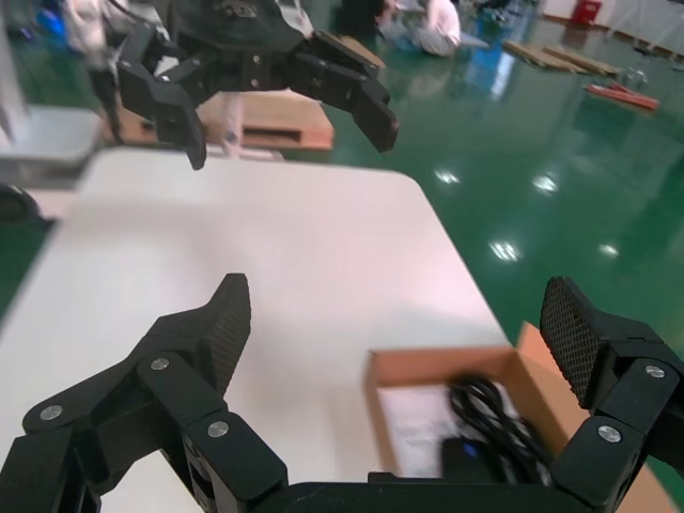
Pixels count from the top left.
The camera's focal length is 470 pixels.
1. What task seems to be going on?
Possibly packing or unpacking a box
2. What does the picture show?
Black robot grippers are over a white table, with an open cardboard box holding a black cable and a dark object, in a room with a shiny green floor.
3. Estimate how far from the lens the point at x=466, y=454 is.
431 millimetres
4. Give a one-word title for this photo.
Robotics
